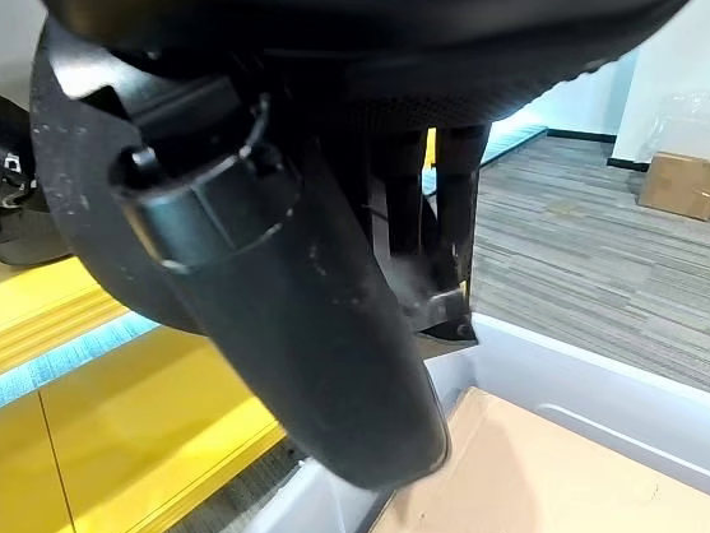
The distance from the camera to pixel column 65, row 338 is 37.6 centimetres.
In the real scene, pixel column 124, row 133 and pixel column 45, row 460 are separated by 74.3 centimetres, point to point.
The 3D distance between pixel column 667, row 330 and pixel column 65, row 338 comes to 141.5 centimetres.
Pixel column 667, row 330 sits 112.0 centimetres from the camera.
